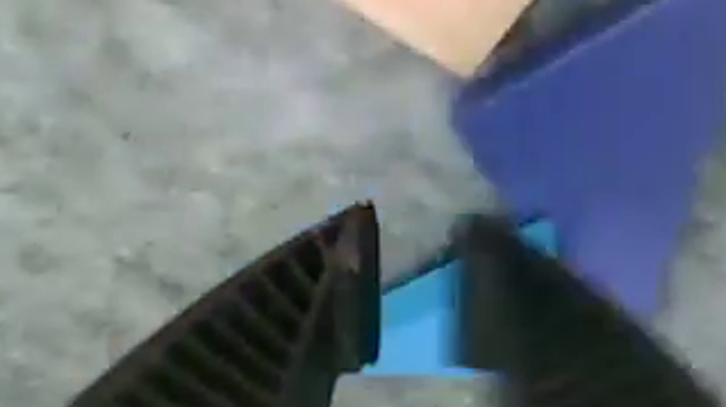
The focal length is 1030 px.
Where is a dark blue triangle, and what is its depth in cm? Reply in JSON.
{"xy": [620, 112], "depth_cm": 13.3}
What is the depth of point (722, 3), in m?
0.127
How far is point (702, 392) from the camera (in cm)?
9.5
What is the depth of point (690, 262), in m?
0.153
